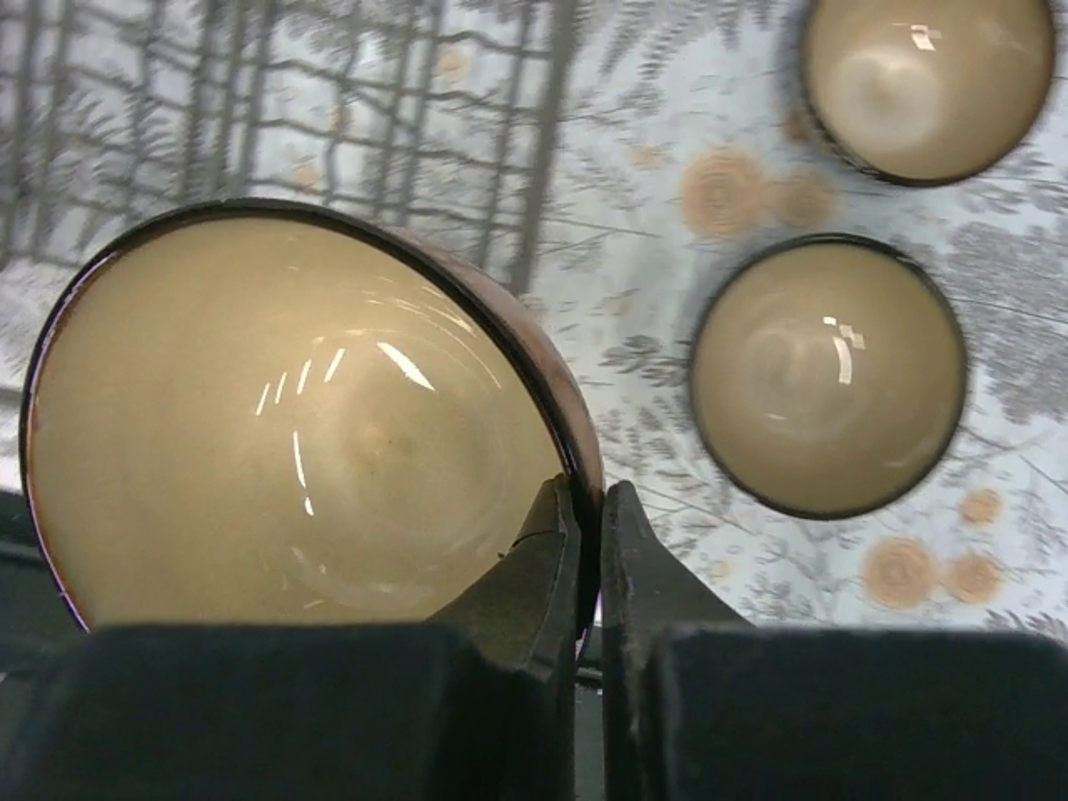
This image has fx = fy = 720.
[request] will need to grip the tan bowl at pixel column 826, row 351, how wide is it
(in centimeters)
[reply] 11.9
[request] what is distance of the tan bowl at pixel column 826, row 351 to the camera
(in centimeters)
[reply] 36.1
